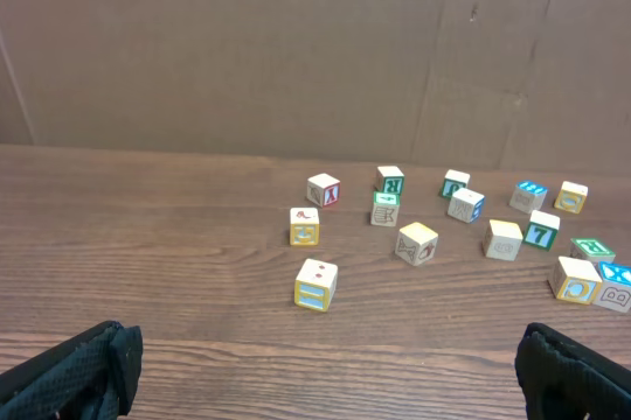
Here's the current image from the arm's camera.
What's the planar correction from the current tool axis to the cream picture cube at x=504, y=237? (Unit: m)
right 0.199 meters, down 0.127 meters
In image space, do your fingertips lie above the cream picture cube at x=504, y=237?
no
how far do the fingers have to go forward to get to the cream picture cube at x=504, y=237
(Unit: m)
approx. 0.273 meters
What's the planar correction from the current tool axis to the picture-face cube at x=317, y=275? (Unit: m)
right 0.003 meters, down 0.121 meters
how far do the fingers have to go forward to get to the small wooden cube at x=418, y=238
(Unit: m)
approx. 0.261 meters
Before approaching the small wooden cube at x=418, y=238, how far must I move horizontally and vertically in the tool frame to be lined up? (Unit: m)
right 0.105 meters, down 0.122 meters
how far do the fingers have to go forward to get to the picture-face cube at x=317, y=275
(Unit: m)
approx. 0.197 meters
